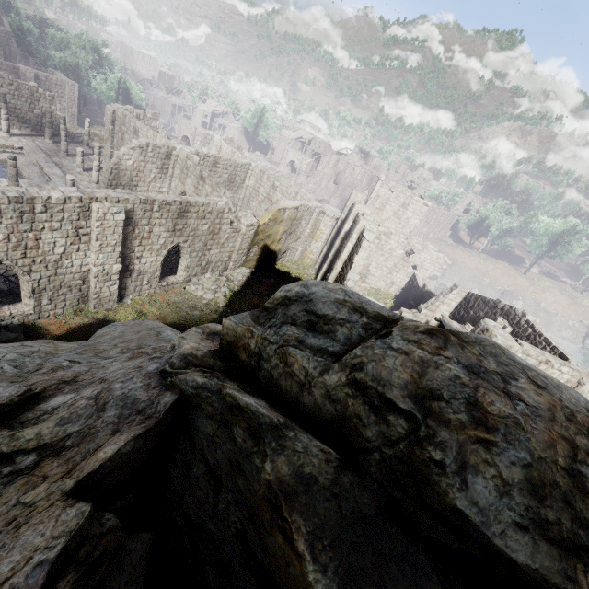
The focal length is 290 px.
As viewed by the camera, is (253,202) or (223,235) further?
(253,202)

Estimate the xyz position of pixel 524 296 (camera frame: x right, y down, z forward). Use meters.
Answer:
(44.10, 0.44, 56.56)

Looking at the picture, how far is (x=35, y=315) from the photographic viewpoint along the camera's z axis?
47.4 feet

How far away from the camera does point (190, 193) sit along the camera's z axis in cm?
2502

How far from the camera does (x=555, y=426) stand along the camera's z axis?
1749 millimetres

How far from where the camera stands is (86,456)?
6.63 feet

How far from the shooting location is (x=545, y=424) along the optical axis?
1750 millimetres

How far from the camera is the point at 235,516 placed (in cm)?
221

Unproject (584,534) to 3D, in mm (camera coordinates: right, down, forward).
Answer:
(1525, 1259, 1547)

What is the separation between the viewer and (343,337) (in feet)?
7.74

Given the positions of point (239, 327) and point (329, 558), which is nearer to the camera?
point (329, 558)

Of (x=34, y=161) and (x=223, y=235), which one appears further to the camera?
(x=34, y=161)

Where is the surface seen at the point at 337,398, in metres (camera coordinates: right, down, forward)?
(0.31, 0.74, 2.11)

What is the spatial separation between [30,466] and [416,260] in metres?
38.3

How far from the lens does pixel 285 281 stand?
2698 cm

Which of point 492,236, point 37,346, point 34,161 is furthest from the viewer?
point 492,236

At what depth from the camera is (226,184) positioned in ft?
103

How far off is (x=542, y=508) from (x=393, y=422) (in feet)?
2.75

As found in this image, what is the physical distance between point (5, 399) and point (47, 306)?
52.1ft

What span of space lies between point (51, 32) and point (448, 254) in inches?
3333

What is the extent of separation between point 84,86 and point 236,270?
51910 mm

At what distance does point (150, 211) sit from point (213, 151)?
2278cm

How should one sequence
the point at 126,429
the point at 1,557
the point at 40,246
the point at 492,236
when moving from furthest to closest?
the point at 492,236
the point at 40,246
the point at 126,429
the point at 1,557
